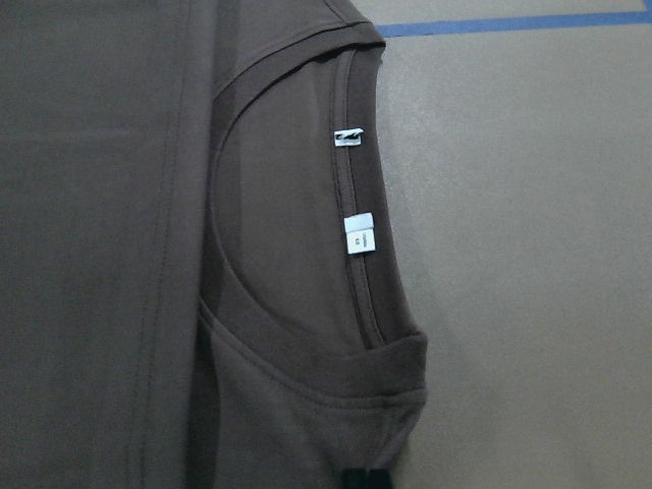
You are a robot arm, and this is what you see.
Can you estimate how far the surface at (30, 164) is from the surface at (415, 373) (m)? Roughly is fine. -> 0.21 m.
Can you estimate how far the surface at (85, 100) is from the surface at (300, 154) (m)? Roughly is fine. -> 0.12 m.
Can you estimate how far the surface at (136, 296) is from the surface at (537, 212) (m)? Roughly is fine. -> 0.19 m.
How far does the surface at (30, 164) lie from the point of view of this shot (m)? Roughly is fine. -> 0.23 m.
how far away is the surface at (136, 296) from the camera in this shot
In m, please. Roughly is fine. -> 0.20 m.
